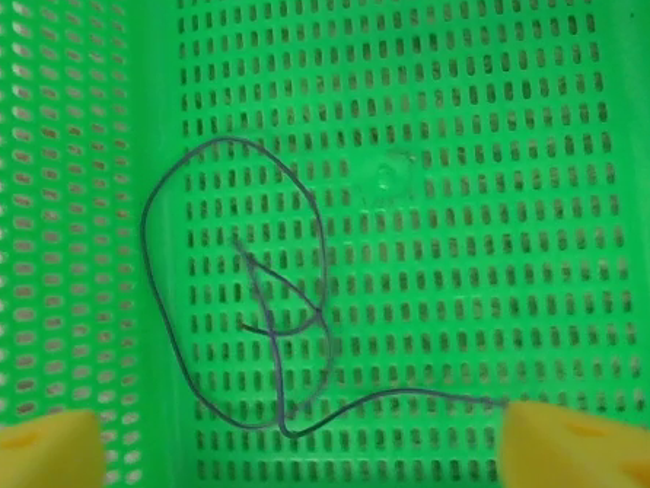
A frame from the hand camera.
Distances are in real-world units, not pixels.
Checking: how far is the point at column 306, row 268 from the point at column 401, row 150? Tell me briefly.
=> Around 2.4in.
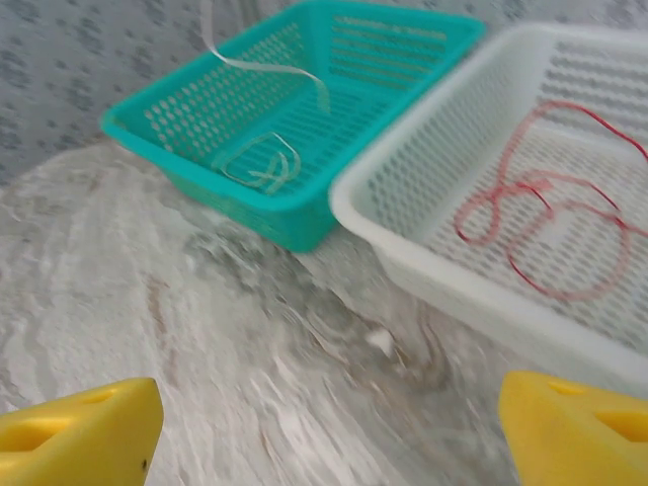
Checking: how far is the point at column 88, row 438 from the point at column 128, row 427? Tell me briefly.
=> Around 0.5in.
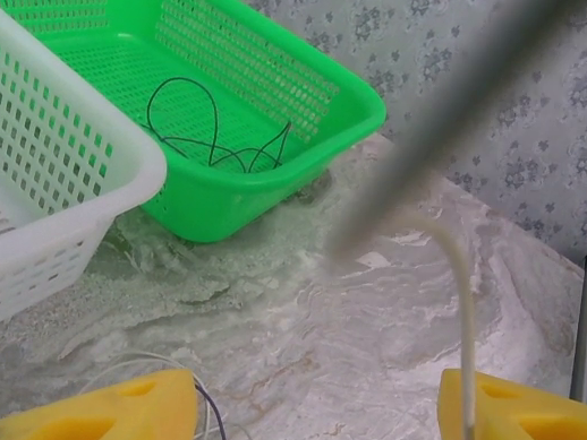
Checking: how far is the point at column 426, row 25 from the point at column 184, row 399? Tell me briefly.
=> Around 23.7in.
